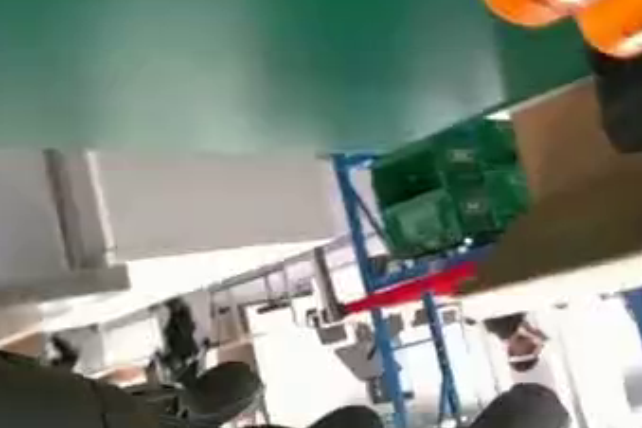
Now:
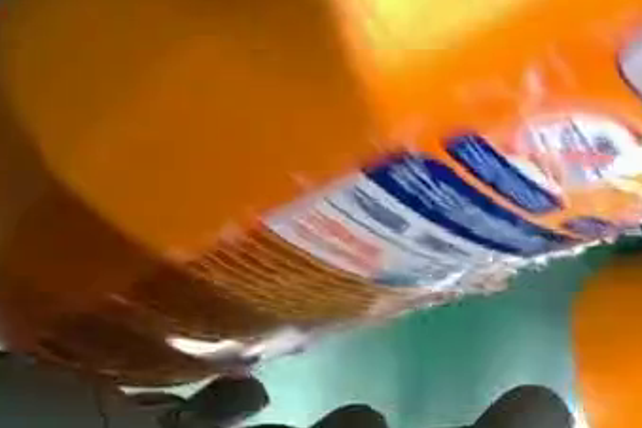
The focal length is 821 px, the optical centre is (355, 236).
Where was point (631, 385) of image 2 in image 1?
out of view
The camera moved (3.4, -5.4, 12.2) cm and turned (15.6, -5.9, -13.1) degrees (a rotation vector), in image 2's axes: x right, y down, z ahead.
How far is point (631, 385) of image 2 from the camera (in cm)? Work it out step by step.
In image 1: out of view, so can't triangulate
Depth by eye ≈ 26.6 cm
